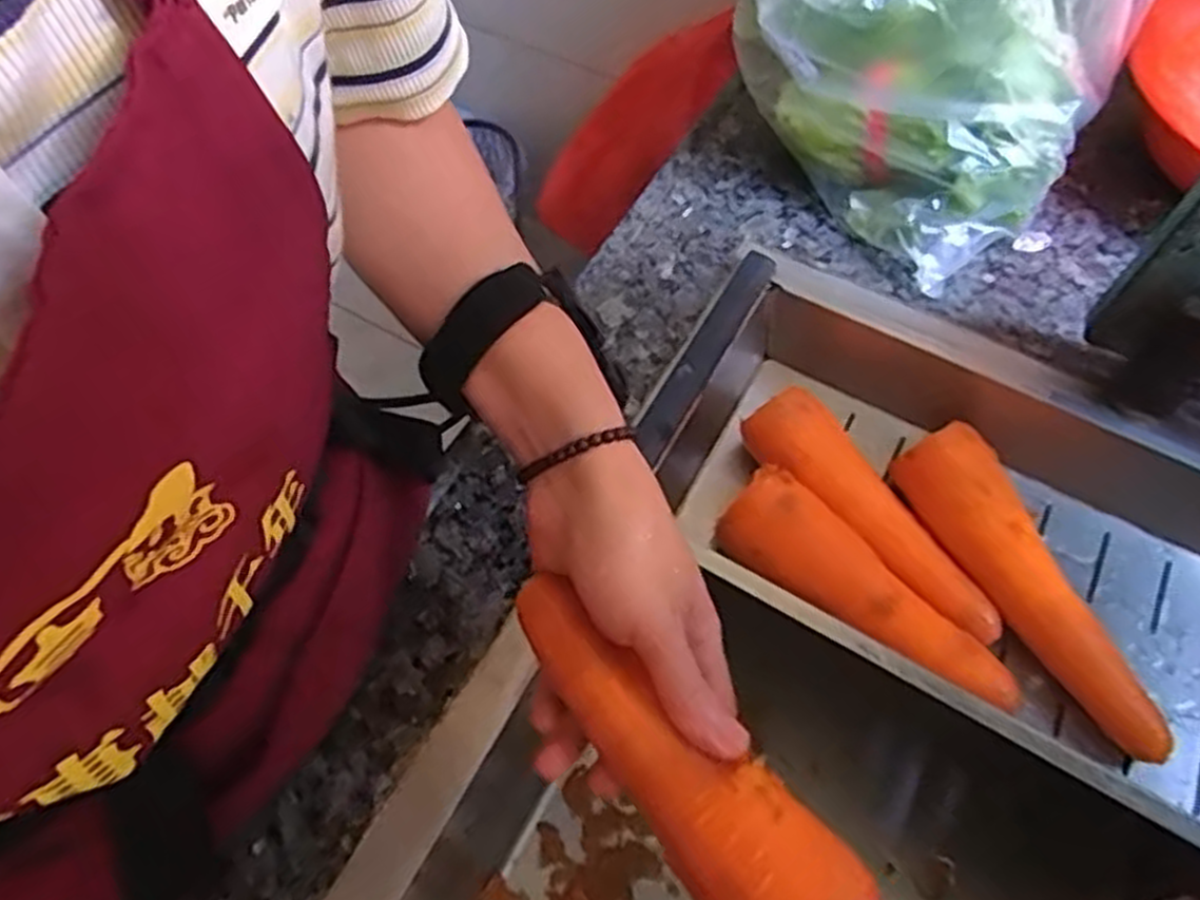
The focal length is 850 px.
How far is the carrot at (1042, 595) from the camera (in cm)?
44.3
